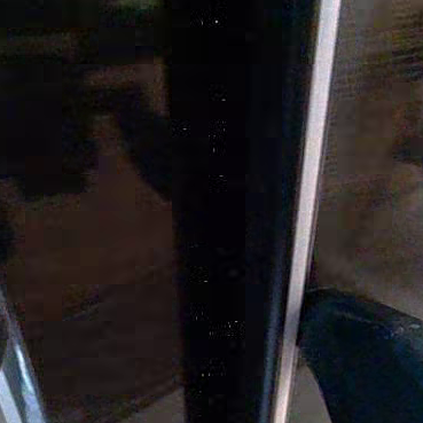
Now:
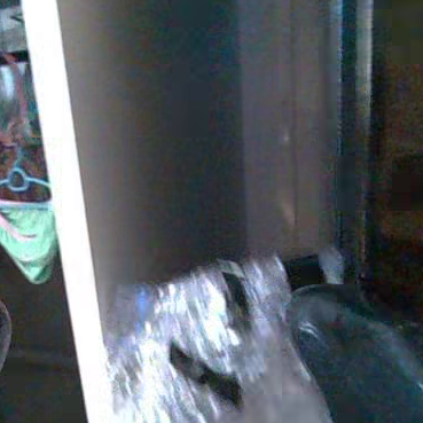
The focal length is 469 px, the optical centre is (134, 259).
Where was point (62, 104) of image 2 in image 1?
out of view
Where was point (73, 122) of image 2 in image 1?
out of view
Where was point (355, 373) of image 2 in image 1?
on the gripper
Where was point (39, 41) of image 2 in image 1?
out of view
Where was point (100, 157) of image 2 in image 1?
out of view
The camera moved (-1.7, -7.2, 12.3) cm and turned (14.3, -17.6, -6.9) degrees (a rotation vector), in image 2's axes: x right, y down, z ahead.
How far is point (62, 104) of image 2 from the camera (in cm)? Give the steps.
Match in image 1: out of view, so can't triangulate
Depth ≈ 23.2 cm
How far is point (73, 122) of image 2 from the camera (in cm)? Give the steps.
Match in image 1: out of view, so can't triangulate
Depth ≈ 23.7 cm
